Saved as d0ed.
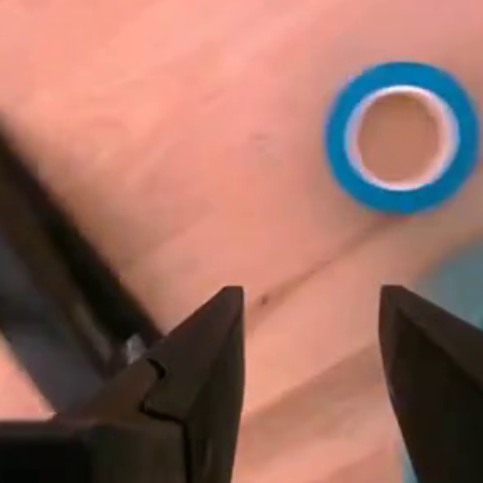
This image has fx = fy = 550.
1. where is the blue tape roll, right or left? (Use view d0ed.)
Right.
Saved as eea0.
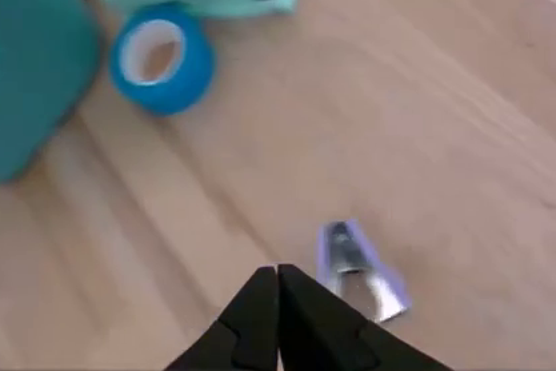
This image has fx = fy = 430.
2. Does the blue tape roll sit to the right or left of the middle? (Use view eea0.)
Left.
